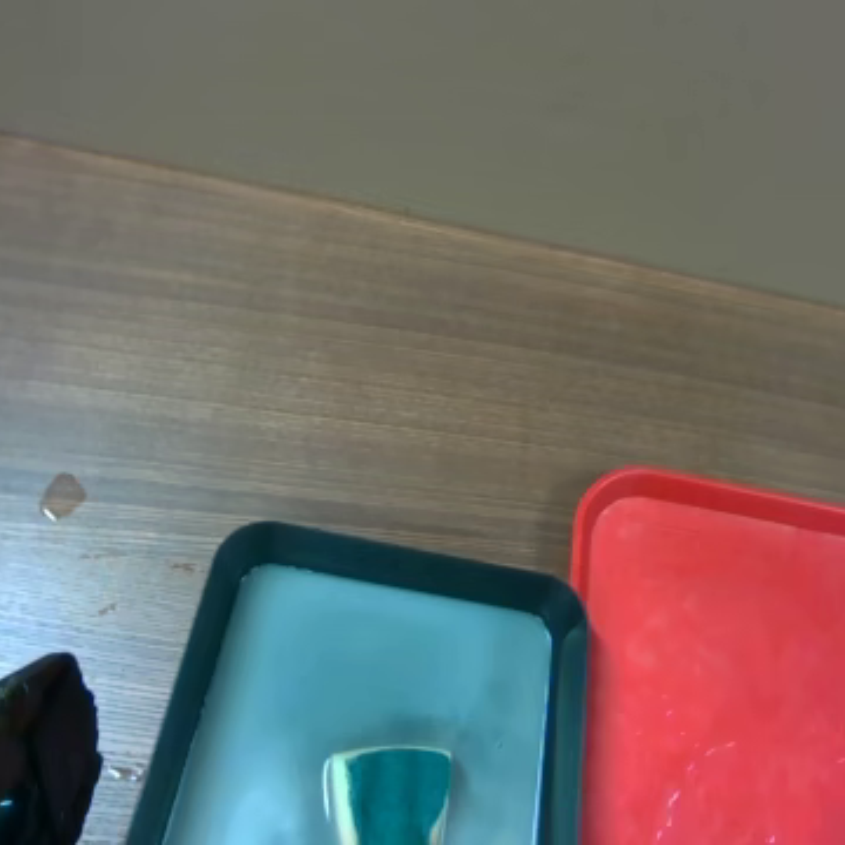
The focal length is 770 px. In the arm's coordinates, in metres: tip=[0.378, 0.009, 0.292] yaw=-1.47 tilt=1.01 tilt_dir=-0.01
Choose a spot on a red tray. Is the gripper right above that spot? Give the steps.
Red tray: pixel (780, 634)
Spot straight below the gripper: (360, 833)
Offset right in the picture ≈ 0.230 m
Offset up in the picture ≈ 0.104 m
Picture right, in the arm's axes = (cos(yaw), sin(yaw)) = (cos(-1.47), sin(-1.47)) = (0.101, -0.995)
Picture up, in the arm's axes = (-sin(yaw), cos(yaw)) = (0.995, 0.101)
Move = offset right × picture right + offset up × picture up = 0.230 × (0.101, -0.995) + 0.104 × (0.995, 0.101) = (0.127, -0.218) m
New position = tip + move = (0.378, 0.009) + (0.127, -0.218) = (0.505, -0.209) m
Distance to move = √(0.127² + (-0.218)²) = 0.252 m
Lined up (within 0.02 m)? 0.252 ≥ 0.02, so no
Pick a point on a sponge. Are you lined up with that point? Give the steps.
Sponge: pixel (386, 787)
Spot straight below the gripper: (360, 833)
Offset right in the picture ≈ 0.008 m
Offset up in the picture ≈ 0.017 m
Picture right, in the arm's axes = (cos(yaw), sin(yaw)) = (cos(-1.47), sin(-1.47)) = (0.101, -0.995)
Picture up, in the arm's axes = (-sin(yaw), cos(yaw)) = (0.995, 0.101)
Move = offset right × picture right + offset up × picture up = 0.008 × (0.101, -0.995) + 0.017 × (0.995, 0.101) = (0.018, -0.006) m
New position = tip + move = (0.378, 0.009) + (0.018, -0.006) = (0.396, 0.003) m
Distance to move = √(0.018² + (-0.006)²) = 0.019 m
Lined up (within 0.02 m)? 0.019 < 0.02, so yes
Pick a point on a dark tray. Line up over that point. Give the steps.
Dark tray: pixel (266, 634)
Spot straight below the gripper: (360, 833)
Offset right in the picture ≈ -0.055 m
Offset up in the picture ≈ 0.089 m
Picture right, in the arm's axes = (cos(yaw), sin(yaw)) = (cos(-1.47), sin(-1.47)) = (0.101, -0.995)
Picture up, in the arm's axes = (-sin(yaw), cos(yaw)) = (0.995, 0.101)
Move = offset right × picture right + offset up × picture up = -0.055 × (0.101, -0.995) + 0.089 × (0.995, 0.101) = (0.083, 0.064) m
New position = tip + move = (0.378, 0.009) + (0.083, 0.064) = (0.461, 0.073) m
Distance to move = √(0.083² + 0.064²) = 0.105 m
Lined up to begin with (within 0.02 m)? 0.105 ≥ 0.02, so no
